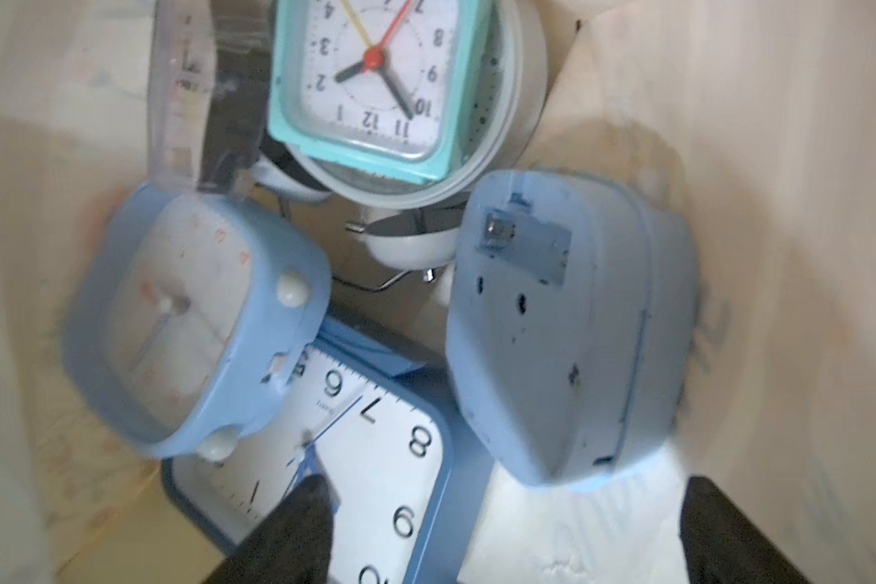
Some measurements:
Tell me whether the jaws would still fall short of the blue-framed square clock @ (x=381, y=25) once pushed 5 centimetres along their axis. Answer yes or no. Yes
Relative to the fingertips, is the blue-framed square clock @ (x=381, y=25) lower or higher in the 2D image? Higher
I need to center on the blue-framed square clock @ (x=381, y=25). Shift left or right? left
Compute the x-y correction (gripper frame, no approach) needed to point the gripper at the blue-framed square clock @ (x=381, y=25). 4.1 centimetres to the left, 8.0 centimetres up
